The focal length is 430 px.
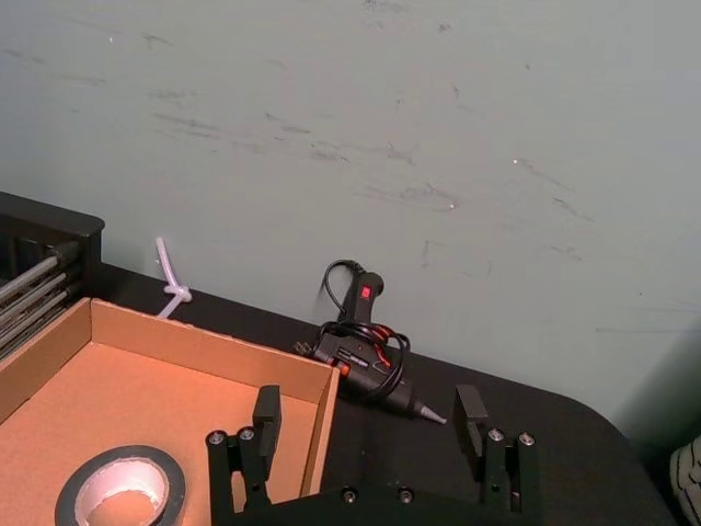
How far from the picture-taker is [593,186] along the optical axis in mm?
358

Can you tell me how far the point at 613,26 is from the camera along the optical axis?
31.0cm

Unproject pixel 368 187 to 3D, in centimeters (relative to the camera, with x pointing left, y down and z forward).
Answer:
(-1.3, -7.1, 37.9)

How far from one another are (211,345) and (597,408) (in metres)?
0.40

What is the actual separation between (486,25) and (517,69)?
40mm

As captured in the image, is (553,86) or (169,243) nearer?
(553,86)

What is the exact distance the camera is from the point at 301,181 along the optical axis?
0.38 m

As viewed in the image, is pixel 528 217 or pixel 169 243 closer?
pixel 528 217

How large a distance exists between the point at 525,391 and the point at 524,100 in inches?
10.72

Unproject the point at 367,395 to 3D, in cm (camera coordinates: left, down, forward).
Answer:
(-1.1, 9.9, 33.9)

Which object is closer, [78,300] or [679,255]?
[78,300]

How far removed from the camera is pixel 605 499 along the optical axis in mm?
333

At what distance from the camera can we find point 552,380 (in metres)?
0.45

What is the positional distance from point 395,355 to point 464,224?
0.430ft

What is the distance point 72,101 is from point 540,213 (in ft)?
1.38

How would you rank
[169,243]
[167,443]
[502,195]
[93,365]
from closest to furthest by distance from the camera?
[167,443]
[93,365]
[502,195]
[169,243]

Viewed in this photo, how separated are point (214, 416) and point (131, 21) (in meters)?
0.32

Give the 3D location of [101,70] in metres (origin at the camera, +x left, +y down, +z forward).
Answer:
(0.214, -0.169, 0.363)

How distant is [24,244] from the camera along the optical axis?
322 millimetres

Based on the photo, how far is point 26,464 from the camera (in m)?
0.25

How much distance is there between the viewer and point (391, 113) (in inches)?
13.82

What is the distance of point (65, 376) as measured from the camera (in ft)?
1.00

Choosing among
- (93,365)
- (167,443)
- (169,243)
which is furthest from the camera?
(169,243)
